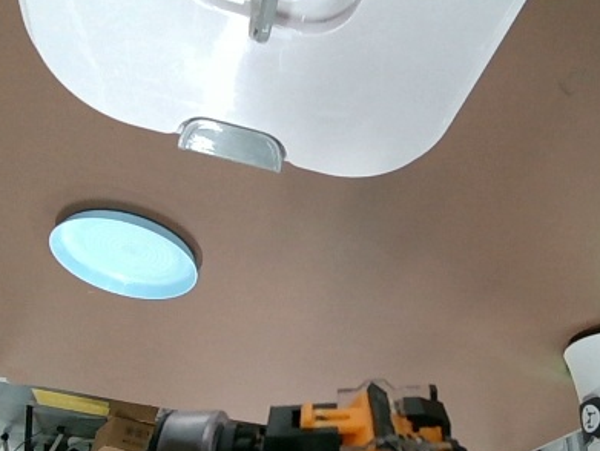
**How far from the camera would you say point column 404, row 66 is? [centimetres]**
31.3 cm.

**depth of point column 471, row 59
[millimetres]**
305 mm.

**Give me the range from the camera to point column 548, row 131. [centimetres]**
52.6 cm.

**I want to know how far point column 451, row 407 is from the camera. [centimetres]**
111.4 cm.

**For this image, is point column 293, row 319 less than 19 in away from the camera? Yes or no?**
No.

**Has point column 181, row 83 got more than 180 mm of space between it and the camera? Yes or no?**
Yes.

